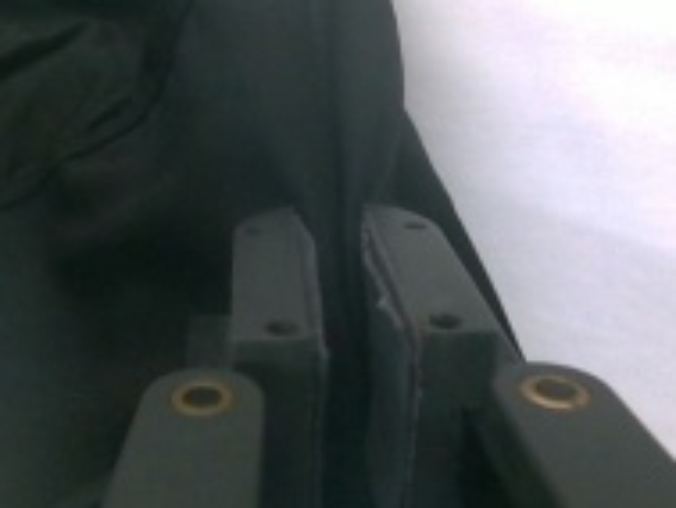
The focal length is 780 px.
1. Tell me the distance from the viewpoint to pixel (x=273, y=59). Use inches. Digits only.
6
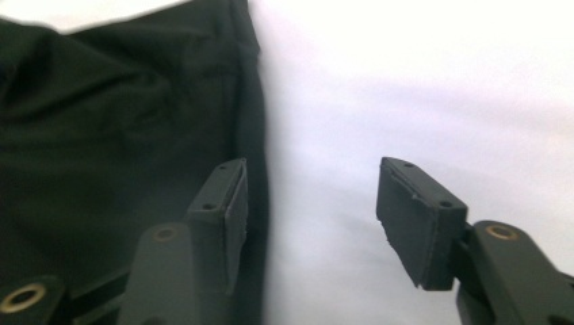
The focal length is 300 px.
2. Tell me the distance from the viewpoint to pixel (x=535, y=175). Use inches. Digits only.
5
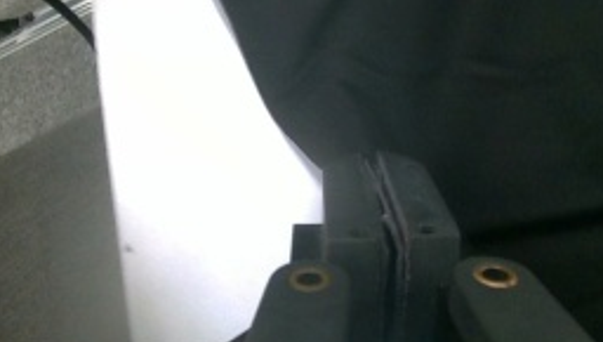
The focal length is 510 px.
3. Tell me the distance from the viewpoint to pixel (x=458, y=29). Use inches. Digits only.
5
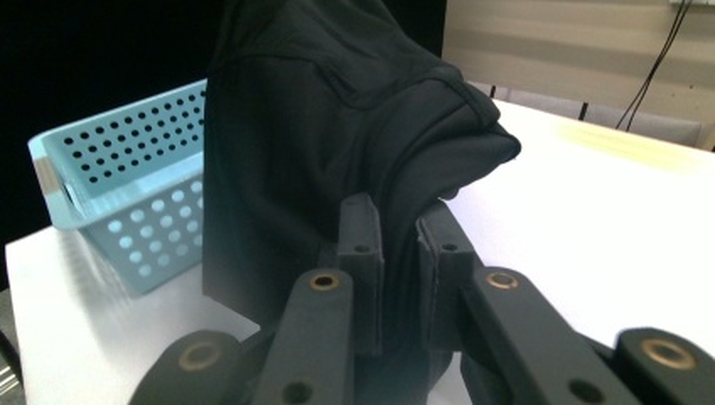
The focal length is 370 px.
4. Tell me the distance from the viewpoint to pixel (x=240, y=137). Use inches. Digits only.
6
